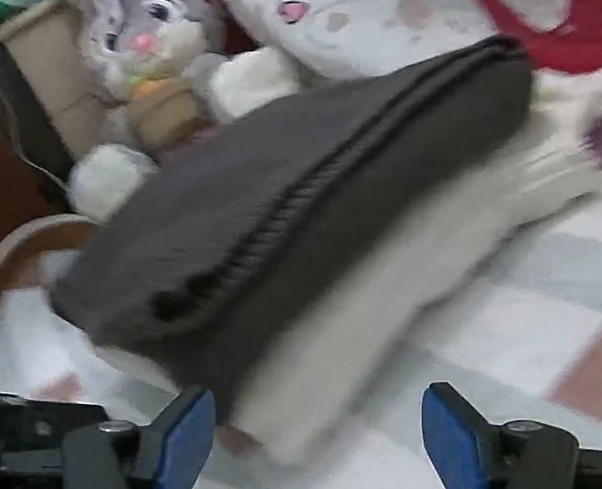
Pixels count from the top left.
Query: Depth estimate for the folded dark grey knit garment at [289, 192], please. (Unit: metres) Round it.
Result: 0.35
Query: Can you estimate how far the plush rabbit at [152, 64] is from the folded white garment at [384, 296] (metres)? Round it.
Result: 0.52
Query: Which object, the spot at [379, 341] or the plush rabbit at [152, 64], has more distance to the camera?
Result: plush rabbit at [152, 64]
